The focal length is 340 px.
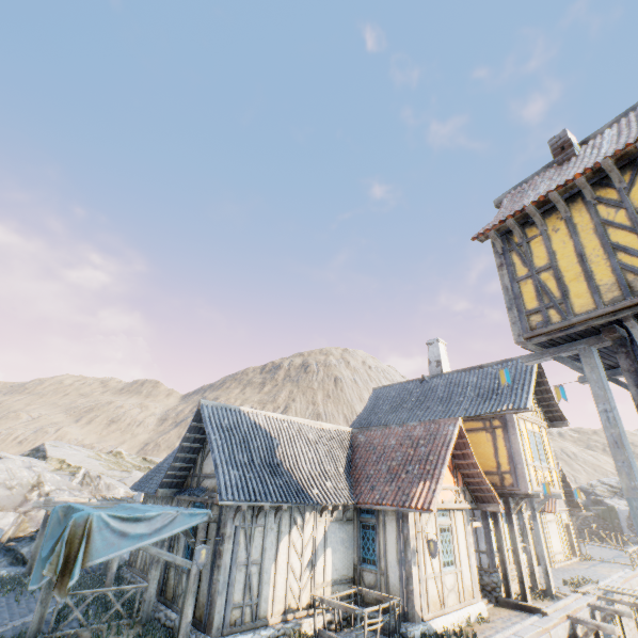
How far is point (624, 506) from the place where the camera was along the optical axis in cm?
3661

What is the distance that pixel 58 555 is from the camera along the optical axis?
751cm

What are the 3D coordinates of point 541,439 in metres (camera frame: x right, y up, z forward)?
(10.41, -5.64, 15.96)

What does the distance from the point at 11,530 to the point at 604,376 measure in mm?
23954

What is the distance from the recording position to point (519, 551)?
13508 millimetres

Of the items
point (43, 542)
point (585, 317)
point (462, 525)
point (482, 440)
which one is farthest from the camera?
point (482, 440)

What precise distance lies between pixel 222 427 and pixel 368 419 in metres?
10.8

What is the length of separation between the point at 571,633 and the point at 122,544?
48.8 feet

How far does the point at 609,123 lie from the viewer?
30.2 feet

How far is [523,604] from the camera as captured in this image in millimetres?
12709

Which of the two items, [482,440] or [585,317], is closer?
[585,317]

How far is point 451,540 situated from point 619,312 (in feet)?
33.0

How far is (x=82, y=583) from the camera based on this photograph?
43.8 ft

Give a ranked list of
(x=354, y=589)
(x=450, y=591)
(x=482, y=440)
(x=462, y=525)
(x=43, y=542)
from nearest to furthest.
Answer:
1. (x=43, y=542)
2. (x=354, y=589)
3. (x=450, y=591)
4. (x=462, y=525)
5. (x=482, y=440)

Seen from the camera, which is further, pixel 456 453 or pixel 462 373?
pixel 462 373

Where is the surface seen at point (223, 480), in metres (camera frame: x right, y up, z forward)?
(-2.72, -4.61, 9.77)

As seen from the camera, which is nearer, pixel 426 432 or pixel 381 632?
pixel 381 632

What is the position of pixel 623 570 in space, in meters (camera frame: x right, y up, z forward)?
(18.12, -14.98, 20.32)

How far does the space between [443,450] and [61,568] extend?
35.9 ft

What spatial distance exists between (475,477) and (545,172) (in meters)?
11.0

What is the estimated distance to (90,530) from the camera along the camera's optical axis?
7.92 meters

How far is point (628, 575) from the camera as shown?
18646 millimetres

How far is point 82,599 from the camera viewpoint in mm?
11824
